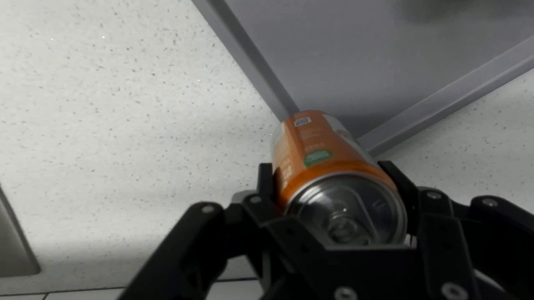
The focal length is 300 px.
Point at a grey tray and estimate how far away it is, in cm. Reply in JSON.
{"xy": [386, 63], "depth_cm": 28.4}
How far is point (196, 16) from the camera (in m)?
0.264
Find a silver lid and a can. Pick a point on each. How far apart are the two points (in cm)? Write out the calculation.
Silver lid: pixel (347, 207), depth ≈ 13.0 cm
Can: pixel (336, 190), depth ≈ 12.9 cm
Difference across the image ≈ 0.9 cm
Depth difference = 13.0 - 12.9 = 0.1 cm
Distance = √(difference across the image² + depth difference²) = √(0.9² + 0.1²) = 0.9 cm
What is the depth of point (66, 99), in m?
0.292
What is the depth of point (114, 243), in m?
0.372
